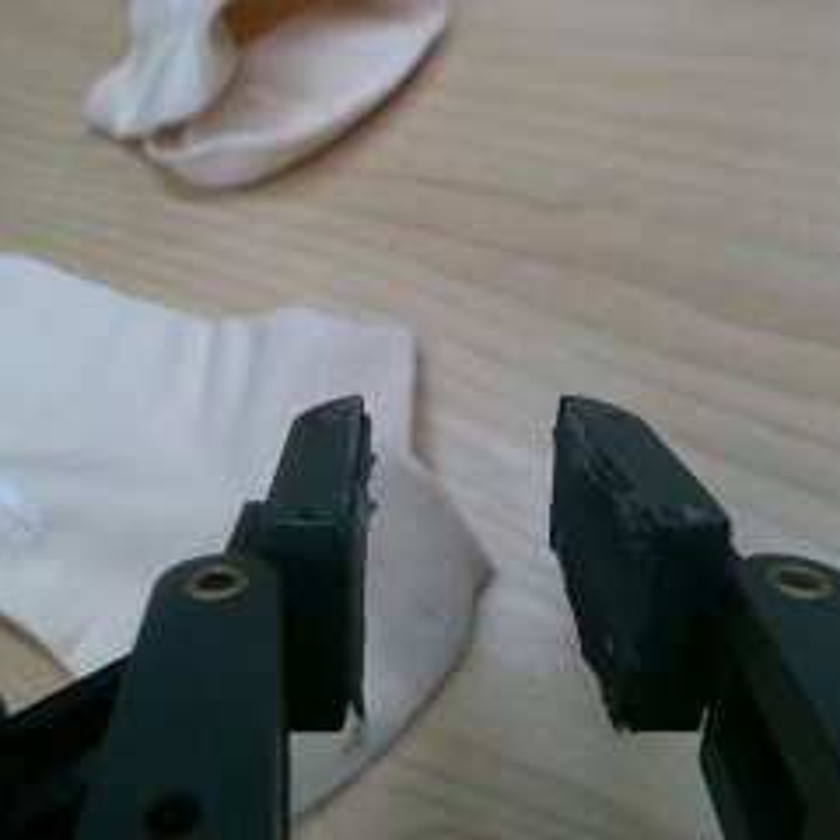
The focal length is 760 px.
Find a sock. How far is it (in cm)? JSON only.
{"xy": [82, 435], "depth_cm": 17.1}
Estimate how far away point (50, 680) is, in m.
0.143
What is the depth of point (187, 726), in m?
0.054
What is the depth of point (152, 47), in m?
0.227
